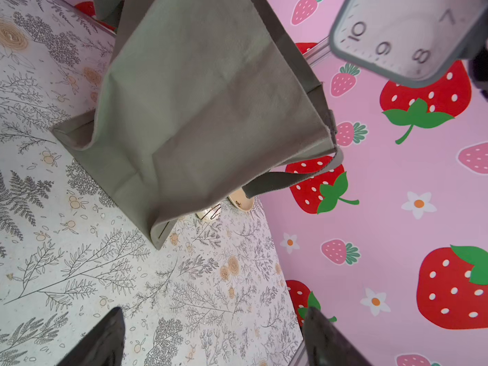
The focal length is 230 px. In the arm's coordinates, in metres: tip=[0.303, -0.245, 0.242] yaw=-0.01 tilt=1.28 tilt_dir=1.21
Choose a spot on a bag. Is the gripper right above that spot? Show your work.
Bag: at (198, 106)
Going straight down, the gripper lands at: (31, 348)
Offset right in the image ≈ 0.024 m
Offset up in the image ≈ 0.204 m
Image right, in the arm's axes = (cos(yaw), sin(yaw)) = (cos(-0.01), sin(-0.01)) = (1.000, -0.010)
Image up, in the arm's axes = (-sin(yaw), cos(yaw)) = (0.010, 1.000)
Move = offset right · image right + offset up · image up = 0.024 · (1.000, -0.010) + 0.204 · (0.010, 1.000) = (0.026, 0.204) m
Goal = tip + move = (0.303, -0.245) + (0.026, 0.204) = (0.329, -0.041) m
Distance to move = √(0.026² + 0.204²) = 0.206 m
Lined up (within 0.02 m)? 0.206 ≥ 0.02, so no
